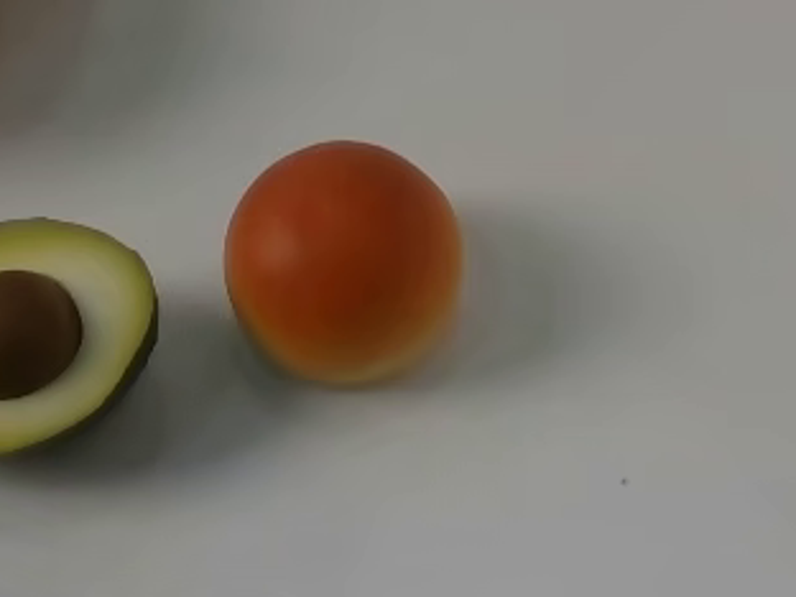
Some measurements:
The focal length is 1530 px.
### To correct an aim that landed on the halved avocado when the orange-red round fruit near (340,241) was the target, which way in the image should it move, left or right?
right

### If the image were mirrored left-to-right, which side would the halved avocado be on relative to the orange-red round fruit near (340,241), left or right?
right

